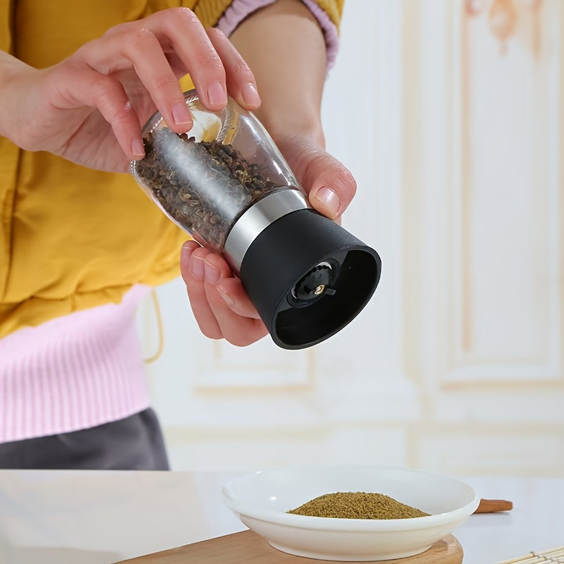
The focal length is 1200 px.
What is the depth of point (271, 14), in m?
0.708
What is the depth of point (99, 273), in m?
0.763
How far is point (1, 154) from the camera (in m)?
0.701
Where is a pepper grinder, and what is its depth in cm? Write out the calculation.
Location: (258, 221)
Opposite edges: (156, 113), (349, 321)
Apparent size = sqrt((349 - 156)^2 + (321 - 113)^2) = 284 px
True size ≈ 12.9 cm
Depth = focal length * true size / apparent size = 1200 * 12.9 / 284 = 54.5 cm
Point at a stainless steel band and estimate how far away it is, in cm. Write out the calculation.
Location: (260, 222)
Opposite edges: (224, 255), (297, 189)
Apparent size = sqrt((297 - 224)^2 + (255 - 189)^2) = 98 px
True size ≈ 4.4 cm
Depth = focal length * true size / apparent size = 1200 * 4.4 / 98 = 53.9 cm
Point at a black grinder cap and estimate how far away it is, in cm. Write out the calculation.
Location: (308, 277)
Opposite edges: (260, 315), (357, 239)
Apparent size = sqrt((357 - 260)^2 + (315 - 239)^2) = 123 px
True size ≈ 5.5 cm
Depth = focal length * true size / apparent size = 1200 * 5.5 / 123 = 53.7 cm
